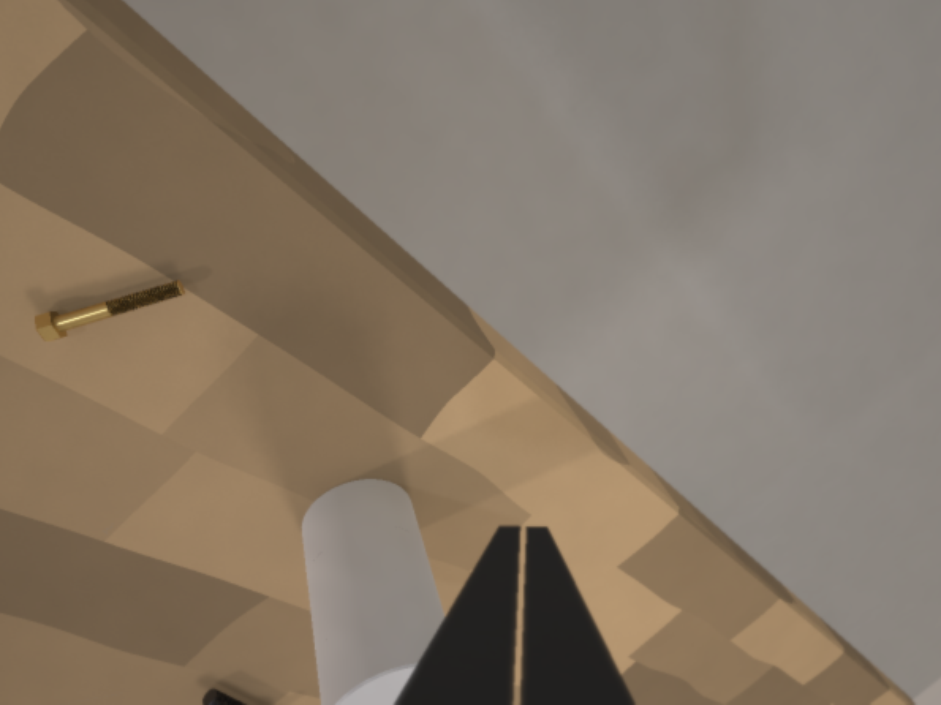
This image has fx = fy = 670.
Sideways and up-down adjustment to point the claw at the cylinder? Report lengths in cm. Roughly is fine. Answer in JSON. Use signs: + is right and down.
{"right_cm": -4, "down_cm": 7}
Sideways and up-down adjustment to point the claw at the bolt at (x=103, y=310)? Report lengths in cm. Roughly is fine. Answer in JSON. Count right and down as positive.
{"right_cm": -10, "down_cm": -2}
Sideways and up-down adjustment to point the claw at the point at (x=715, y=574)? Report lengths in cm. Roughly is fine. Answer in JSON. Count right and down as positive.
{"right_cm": 9, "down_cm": 16}
